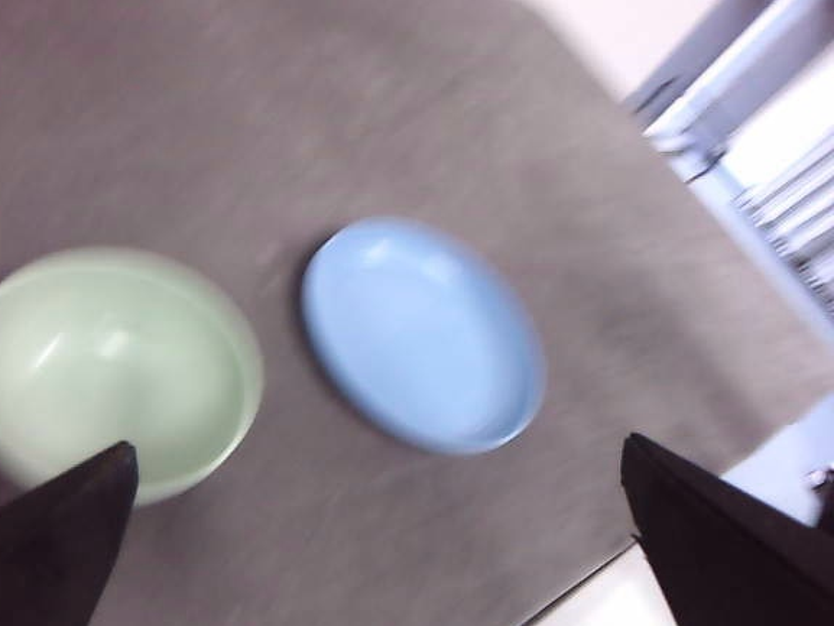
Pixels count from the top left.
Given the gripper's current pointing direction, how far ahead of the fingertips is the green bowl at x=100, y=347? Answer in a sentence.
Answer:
The along-axis distance from the fingertips to the green bowl works out to 9.3 inches.
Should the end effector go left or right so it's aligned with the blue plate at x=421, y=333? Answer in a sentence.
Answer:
Relative to the gripper, the blue plate is on the right.
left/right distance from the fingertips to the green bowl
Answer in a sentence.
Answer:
For the fingers to line up with the green bowl, the hand should shift 6.4 inches left.
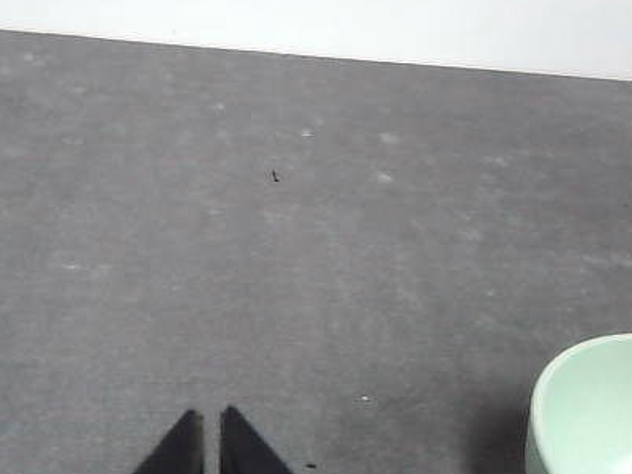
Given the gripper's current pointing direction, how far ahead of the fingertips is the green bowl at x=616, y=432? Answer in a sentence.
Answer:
The along-axis distance from the fingertips to the green bowl works out to 4.9 inches.
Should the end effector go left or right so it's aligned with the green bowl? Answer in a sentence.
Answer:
Relative to the gripper, the green bowl is on the right.
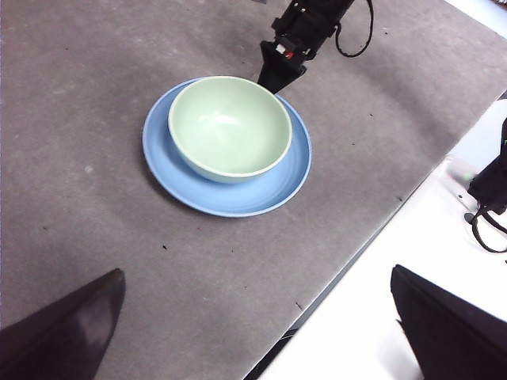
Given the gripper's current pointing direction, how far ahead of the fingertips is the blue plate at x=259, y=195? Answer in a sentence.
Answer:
The along-axis distance from the fingertips to the blue plate works out to 11.8 inches.
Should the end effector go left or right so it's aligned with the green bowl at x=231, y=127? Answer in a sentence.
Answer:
Relative to the gripper, the green bowl is on the left.
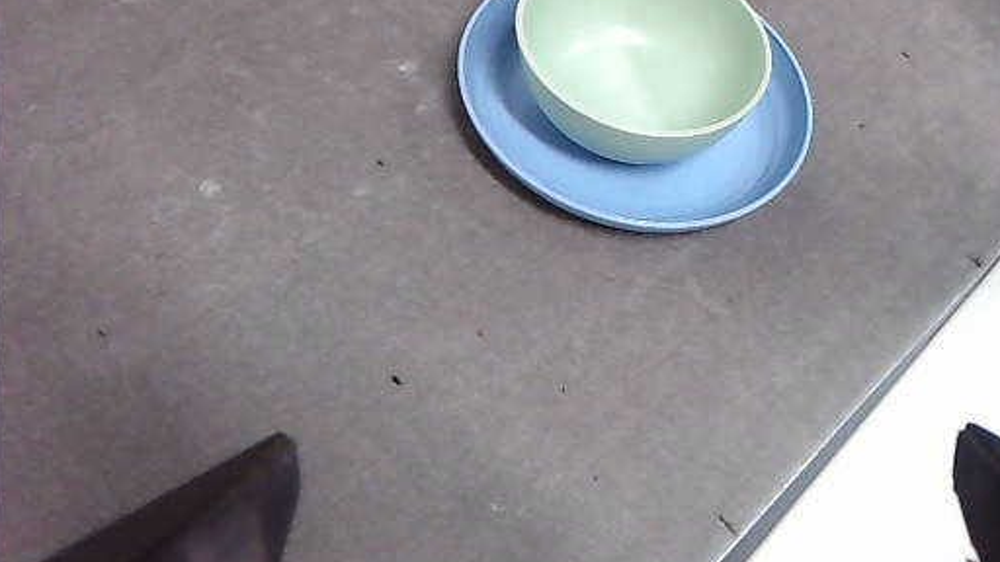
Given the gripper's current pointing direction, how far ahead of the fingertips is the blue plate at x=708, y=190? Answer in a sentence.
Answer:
The along-axis distance from the fingertips to the blue plate works out to 14.0 inches.
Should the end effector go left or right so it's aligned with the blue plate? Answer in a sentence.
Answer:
Relative to the gripper, the blue plate is on the right.
